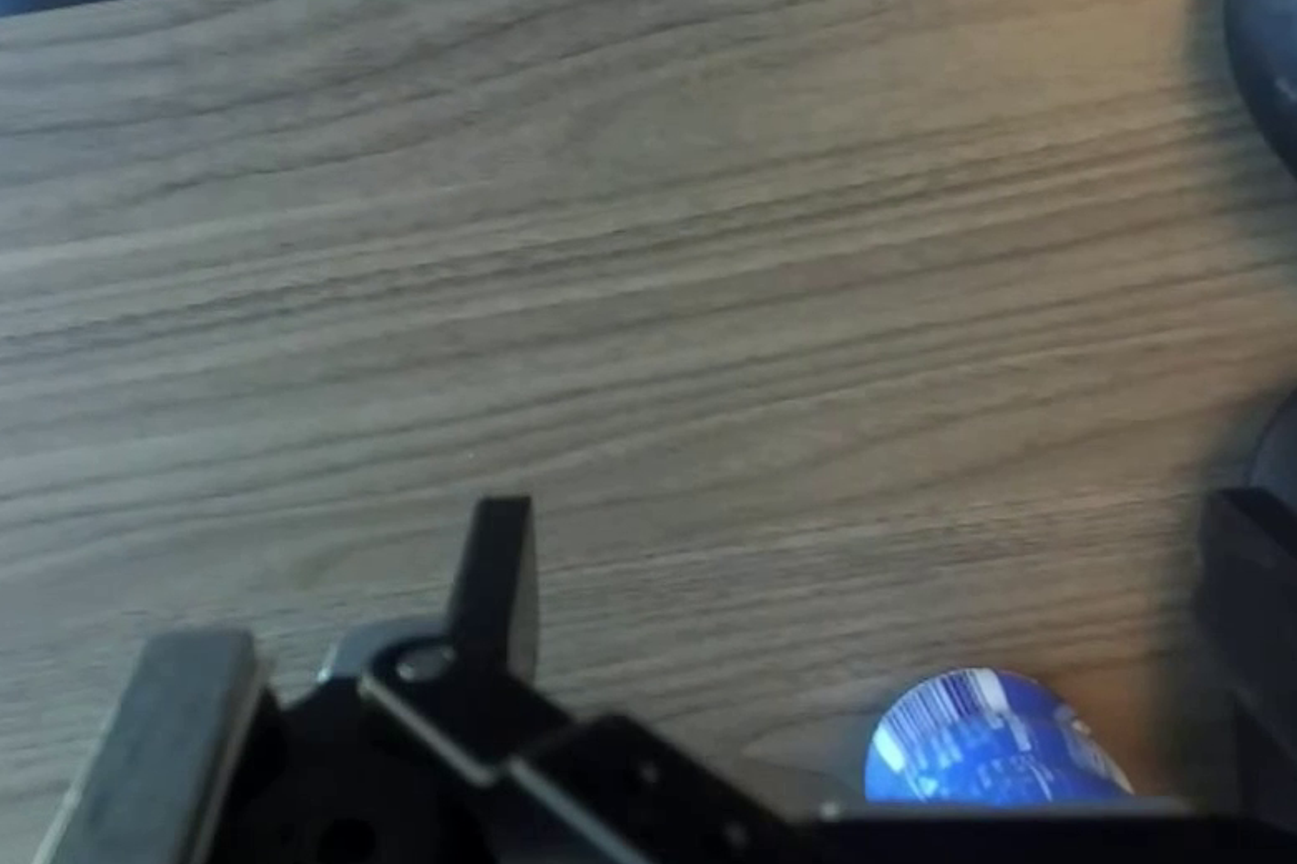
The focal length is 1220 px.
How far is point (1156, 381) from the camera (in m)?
0.28
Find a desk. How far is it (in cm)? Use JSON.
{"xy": [520, 309], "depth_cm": 28.3}
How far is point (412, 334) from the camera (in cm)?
28.5
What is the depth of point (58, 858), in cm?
8.7
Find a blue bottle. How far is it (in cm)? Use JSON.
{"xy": [988, 748], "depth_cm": 26.0}
